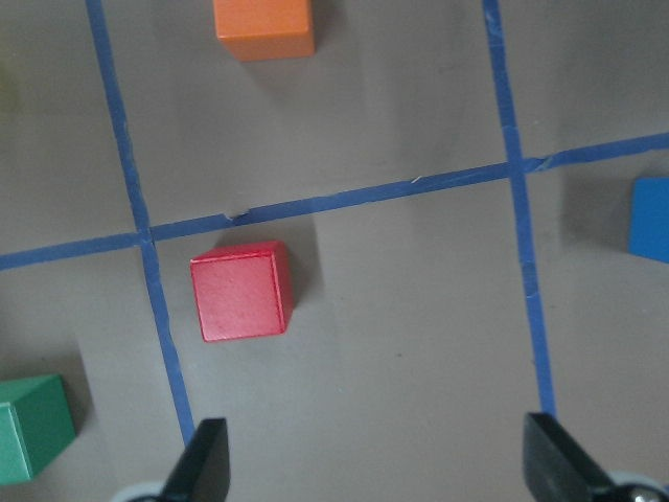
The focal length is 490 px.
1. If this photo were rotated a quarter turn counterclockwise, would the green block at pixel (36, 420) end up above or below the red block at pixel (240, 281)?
below
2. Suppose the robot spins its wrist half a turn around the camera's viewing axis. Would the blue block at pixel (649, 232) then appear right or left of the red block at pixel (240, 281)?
left
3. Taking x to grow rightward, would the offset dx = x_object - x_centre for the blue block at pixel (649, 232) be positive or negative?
positive
